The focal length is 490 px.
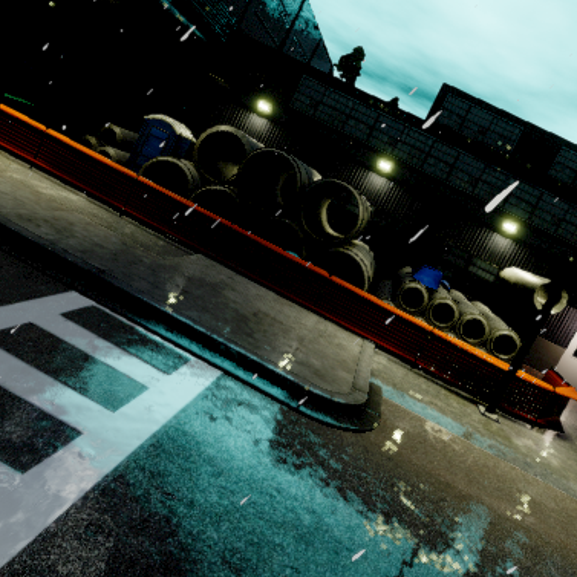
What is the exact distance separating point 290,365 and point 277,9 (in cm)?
3026

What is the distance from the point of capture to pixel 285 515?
5621mm

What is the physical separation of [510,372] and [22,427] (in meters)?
10.6

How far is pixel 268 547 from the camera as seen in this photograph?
16.6ft

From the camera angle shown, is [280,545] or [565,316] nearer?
[280,545]

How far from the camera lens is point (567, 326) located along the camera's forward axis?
22.0 meters

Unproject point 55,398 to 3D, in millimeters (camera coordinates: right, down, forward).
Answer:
(-2517, 1182, 5768)

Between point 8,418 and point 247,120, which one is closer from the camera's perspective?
point 8,418

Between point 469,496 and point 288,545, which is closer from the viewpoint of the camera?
point 288,545

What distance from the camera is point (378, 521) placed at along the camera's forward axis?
247 inches

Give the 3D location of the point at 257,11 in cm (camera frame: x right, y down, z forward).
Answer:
(-181, -1721, 2931)

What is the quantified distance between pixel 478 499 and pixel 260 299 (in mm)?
6440

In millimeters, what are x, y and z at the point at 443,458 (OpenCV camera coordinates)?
(2828, 3037, 8894)

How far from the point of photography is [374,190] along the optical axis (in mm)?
21079

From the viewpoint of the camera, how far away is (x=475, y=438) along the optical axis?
412 inches

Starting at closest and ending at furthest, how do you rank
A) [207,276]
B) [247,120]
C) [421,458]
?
[421,458] < [207,276] < [247,120]

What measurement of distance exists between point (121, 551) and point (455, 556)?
13.6 feet

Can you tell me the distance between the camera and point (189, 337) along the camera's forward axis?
865cm

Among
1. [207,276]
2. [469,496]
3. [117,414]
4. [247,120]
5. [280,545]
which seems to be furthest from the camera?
[247,120]

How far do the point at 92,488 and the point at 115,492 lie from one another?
206 millimetres

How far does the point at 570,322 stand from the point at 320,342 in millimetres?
16443

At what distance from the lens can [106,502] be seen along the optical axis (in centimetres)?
473

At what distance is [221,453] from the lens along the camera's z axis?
615 cm
